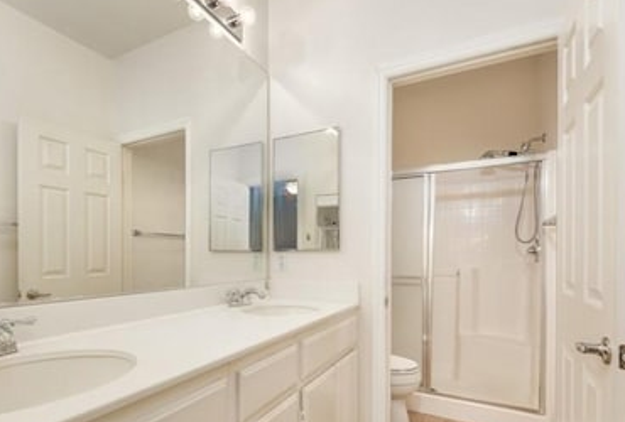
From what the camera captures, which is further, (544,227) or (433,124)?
(433,124)

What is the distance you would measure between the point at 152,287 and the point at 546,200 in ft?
7.84

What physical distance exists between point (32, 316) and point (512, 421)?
8.49ft

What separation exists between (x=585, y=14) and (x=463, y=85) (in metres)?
1.87

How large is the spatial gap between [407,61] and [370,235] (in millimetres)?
791

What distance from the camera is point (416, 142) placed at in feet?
10.4

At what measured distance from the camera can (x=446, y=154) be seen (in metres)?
3.10

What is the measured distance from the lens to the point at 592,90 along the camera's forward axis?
113 cm

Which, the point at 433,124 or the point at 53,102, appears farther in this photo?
the point at 433,124

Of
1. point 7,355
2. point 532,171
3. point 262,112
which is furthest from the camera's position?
point 532,171

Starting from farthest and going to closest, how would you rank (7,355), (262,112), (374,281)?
(262,112)
(374,281)
(7,355)

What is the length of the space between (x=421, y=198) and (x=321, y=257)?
4.27 ft

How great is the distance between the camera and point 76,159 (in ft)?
3.69

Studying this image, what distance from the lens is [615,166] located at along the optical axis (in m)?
0.93

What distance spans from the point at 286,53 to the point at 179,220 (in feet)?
3.88

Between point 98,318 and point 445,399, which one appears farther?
point 445,399

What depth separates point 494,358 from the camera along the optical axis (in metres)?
2.65

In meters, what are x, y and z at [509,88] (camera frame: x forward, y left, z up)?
(3.00, -1.31, 0.79)

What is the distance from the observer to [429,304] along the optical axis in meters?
2.85

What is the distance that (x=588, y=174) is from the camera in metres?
1.15

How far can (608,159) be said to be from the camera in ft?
3.26

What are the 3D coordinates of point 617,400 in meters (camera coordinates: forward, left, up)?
(0.85, -0.64, -0.42)

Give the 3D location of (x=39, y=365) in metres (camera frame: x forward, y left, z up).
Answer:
(0.77, 0.67, -0.38)
